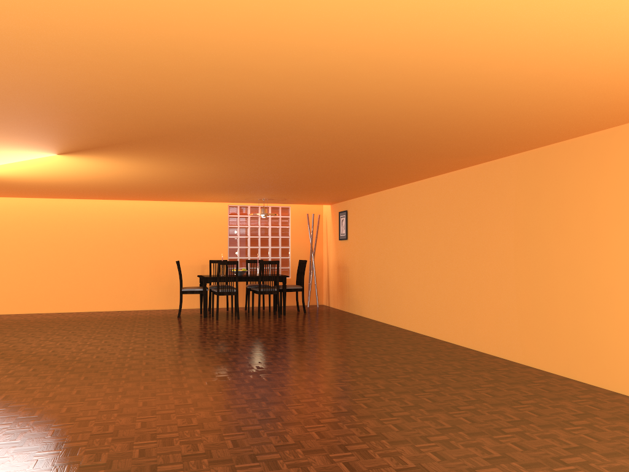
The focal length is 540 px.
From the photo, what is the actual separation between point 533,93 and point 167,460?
97.7 inches

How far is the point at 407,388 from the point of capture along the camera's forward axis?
3617 mm

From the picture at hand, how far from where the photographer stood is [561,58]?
7.51ft

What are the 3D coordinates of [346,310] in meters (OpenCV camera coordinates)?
(0.49, 1.16, 8.43)

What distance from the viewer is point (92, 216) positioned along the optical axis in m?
8.53

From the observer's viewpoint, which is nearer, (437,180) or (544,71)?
(544,71)

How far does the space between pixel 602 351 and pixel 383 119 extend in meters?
2.12

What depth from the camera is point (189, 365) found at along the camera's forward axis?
4369 millimetres

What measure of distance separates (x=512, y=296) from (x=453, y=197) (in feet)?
4.23

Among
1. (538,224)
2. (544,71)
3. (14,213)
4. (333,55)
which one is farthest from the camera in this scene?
(14,213)

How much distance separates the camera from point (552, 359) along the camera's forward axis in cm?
407

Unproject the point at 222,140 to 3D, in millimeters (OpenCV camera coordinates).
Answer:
(-662, -688, 3925)

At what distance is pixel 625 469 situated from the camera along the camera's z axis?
2.26 metres

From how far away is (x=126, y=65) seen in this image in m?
2.36

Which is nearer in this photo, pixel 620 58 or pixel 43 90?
pixel 620 58

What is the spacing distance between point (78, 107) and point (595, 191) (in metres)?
3.31

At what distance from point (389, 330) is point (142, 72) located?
4.58 metres

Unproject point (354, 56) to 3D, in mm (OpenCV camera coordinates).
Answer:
(167, -744, 2262)

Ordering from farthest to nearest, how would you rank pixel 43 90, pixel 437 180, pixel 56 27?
1. pixel 437 180
2. pixel 43 90
3. pixel 56 27

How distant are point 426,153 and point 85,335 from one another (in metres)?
4.16

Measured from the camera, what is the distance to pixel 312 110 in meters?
3.10

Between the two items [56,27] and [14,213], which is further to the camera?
[14,213]

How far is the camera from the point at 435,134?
148 inches
